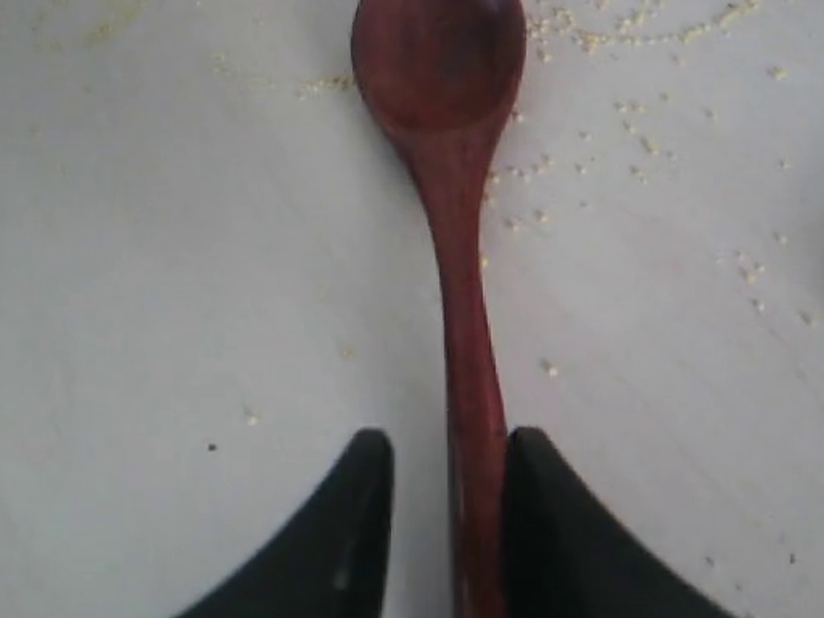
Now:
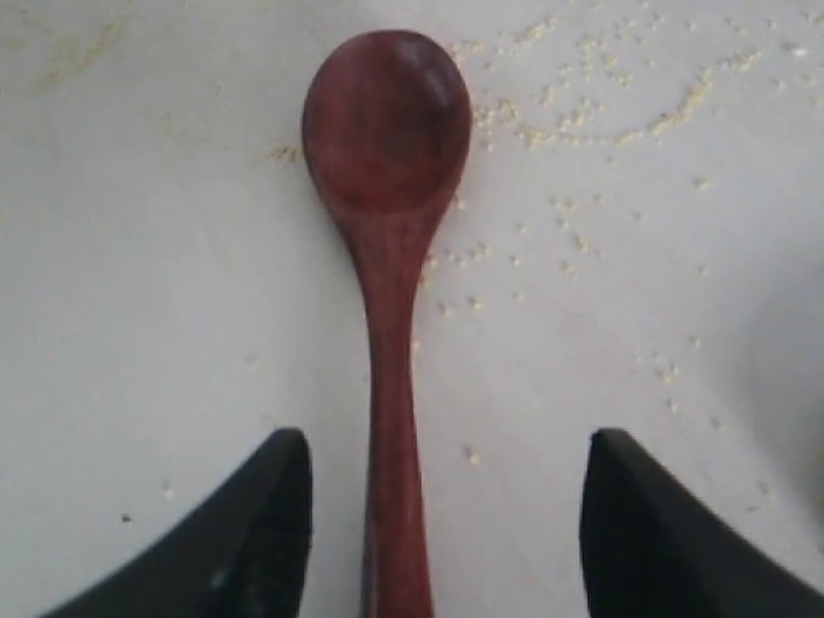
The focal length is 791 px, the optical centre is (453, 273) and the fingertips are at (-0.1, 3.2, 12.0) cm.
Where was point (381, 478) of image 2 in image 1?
[460, 392]
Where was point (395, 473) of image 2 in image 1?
[473, 387]
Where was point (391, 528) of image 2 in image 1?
[474, 442]
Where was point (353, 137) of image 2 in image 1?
[404, 57]
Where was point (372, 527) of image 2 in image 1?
[454, 442]
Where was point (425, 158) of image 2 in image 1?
[480, 72]
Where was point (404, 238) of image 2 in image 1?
[464, 155]
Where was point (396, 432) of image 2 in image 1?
[471, 345]
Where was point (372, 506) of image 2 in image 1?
[453, 421]
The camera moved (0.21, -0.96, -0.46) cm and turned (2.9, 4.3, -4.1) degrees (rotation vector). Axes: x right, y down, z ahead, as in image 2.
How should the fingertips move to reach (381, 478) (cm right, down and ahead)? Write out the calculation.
In image 1: (460, 392)
Lens distortion: small
With the camera's turn undone = (460, 392) rotated by (-2.9, -4.3, 4.1) degrees = (390, 432)
Disparity in y = 432 - 478 = -46 px
Pixels from centre = 432 - 273 = 159 px
Depth = (focal length · move down - pixels from centre · move ahead) / disparity = (791 · (-0.96) - 159 · (-0.46)) / (-46) = (-759.36 - (-73.14)) / (-46) = -686.22 / (-46) = 14.9 cm
Right of the camera = (x - centre x) · depth / focal length = (381 - 453) · 14.9 / 791 = -1.4 cm
Down from the camera = (y - centre y) · depth / focal length = (478 - 273) · 14.9 / 791 = 3.9 cm
Offset = (right, down, depth) - fingertips = (-1.4, 3.9, 14.9) - (-0.1, 3.2, 12.0) = (-1.3, 0.7, 2.9) cm
Between the fingers? no
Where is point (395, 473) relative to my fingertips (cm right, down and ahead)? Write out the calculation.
In image 1: (473, 387)
Lens distortion: small
With the camera's turn undone = (473, 387) rotated by (-2.9, -4.3, 4.1) degrees = (404, 427)
Disparity in y = 427 - 473 = -46 px
Pixels from centre = 427 - 273 = 154 px
Depth = (focal length · move down - pixels from centre · move ahead) / disparity = (791 · (-0.96) - 154 · (-0.46)) / (-46) = (-759.36 - (-70.84)) / (-46) = -688.52 / (-46) = 15.0 cm
Right of the camera = (x - centre x) · depth / focal length = (395 - 453) · 15.0 / 791 = -1.1 cm
Down from the camera = (y - centre y) · depth / focal length = (473 - 273) · 15.0 / 791 = 3.8 cm
Offset = (right, down, depth) - fingertips = (-1.1, 3.8, 15.0) - (-0.1, 3.2, 12.0) = (-1.0, 0.6, 3.0) cm
Between the fingers? no
